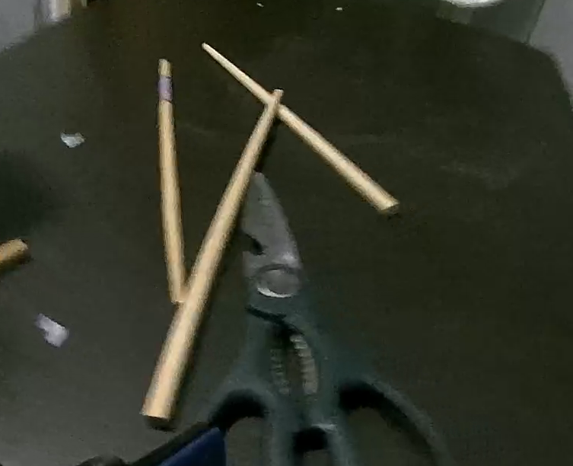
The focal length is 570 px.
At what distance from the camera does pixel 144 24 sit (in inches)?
18.44

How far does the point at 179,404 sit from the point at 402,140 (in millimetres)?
225

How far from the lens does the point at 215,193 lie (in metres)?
0.28

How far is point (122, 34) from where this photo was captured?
1.466 ft

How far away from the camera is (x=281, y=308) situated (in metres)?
0.21

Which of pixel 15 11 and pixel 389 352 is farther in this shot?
pixel 15 11

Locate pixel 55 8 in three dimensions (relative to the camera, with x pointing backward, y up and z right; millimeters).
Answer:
(-989, 441, -472)

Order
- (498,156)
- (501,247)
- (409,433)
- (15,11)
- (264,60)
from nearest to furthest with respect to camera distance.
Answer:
(409,433) → (501,247) → (498,156) → (264,60) → (15,11)

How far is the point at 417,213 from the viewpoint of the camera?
0.28m

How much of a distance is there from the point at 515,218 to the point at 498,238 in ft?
0.08

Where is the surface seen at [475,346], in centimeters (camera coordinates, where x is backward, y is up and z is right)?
(-21.6, -4.6, 7.6)

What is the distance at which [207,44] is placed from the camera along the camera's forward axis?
0.44m

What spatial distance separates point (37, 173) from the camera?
283 millimetres

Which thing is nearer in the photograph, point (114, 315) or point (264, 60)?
point (114, 315)

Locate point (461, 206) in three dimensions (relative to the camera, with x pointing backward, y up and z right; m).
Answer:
(-0.295, 0.015, 0.094)

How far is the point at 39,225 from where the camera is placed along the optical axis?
25.1 cm

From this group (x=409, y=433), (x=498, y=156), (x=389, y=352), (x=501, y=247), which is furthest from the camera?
(x=498, y=156)

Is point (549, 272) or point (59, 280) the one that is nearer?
point (59, 280)

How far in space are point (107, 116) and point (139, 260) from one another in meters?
0.14

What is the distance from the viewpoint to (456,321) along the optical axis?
8.93 inches

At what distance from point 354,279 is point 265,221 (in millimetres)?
49

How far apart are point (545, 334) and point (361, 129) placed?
17.8 centimetres

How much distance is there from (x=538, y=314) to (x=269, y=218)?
0.13 metres
